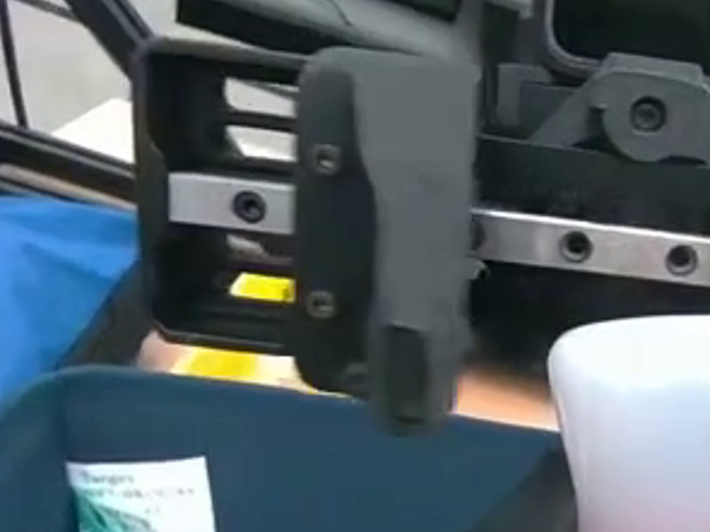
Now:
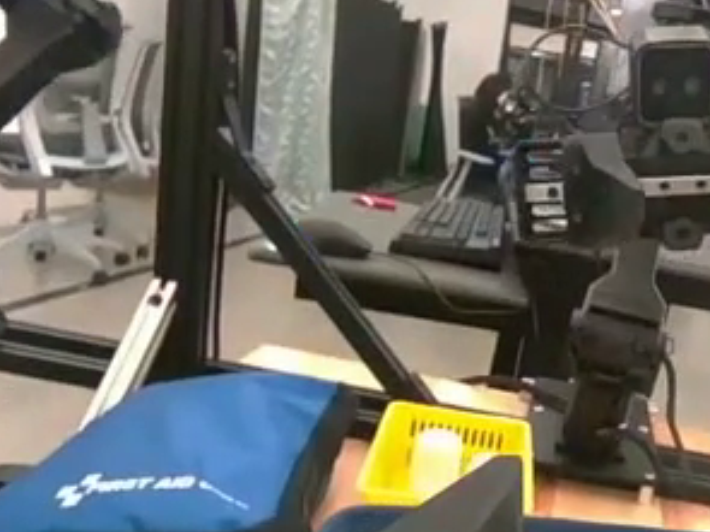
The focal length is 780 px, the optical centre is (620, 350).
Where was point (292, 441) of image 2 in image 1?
[55, 332]
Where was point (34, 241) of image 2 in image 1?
out of view
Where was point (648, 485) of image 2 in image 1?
hidden
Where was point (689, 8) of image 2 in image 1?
out of view
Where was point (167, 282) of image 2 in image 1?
out of view
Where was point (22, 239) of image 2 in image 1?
out of view
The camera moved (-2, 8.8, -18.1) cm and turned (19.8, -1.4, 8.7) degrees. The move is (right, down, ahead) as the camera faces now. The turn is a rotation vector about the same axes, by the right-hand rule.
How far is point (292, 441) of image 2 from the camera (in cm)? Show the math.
Match in image 1: (55, 332)
Lens distortion: too large to triangulate
Estimated depth ≈ 51.0 cm
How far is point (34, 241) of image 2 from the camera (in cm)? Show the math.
Match in image 1: out of view, so can't triangulate
Estimated depth ≈ 351.6 cm
